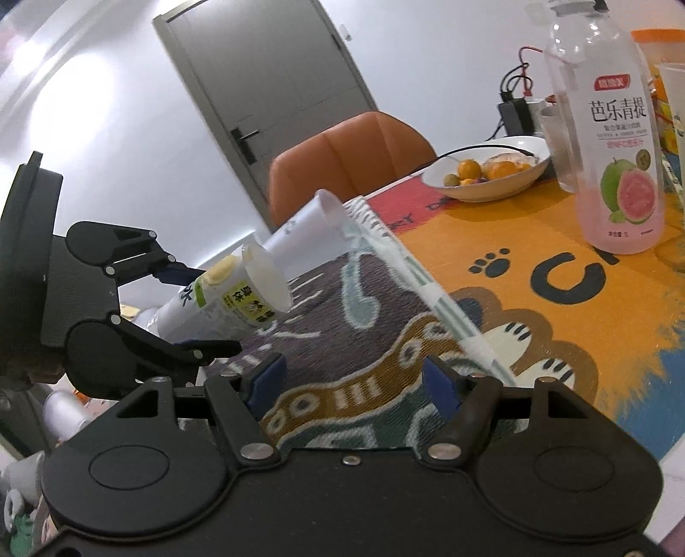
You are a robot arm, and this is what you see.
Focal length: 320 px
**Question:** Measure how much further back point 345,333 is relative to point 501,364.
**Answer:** 0.090m, approximately.

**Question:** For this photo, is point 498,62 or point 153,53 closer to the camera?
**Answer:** It's point 498,62.

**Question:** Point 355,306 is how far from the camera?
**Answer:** 0.289m.

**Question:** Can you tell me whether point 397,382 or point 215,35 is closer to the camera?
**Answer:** Point 397,382 is in front.

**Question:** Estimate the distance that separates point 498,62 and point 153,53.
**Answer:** The distance is about 1.767m.

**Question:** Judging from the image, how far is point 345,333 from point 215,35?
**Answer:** 1.865m or so.

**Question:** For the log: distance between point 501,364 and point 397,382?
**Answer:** 0.068m or so.

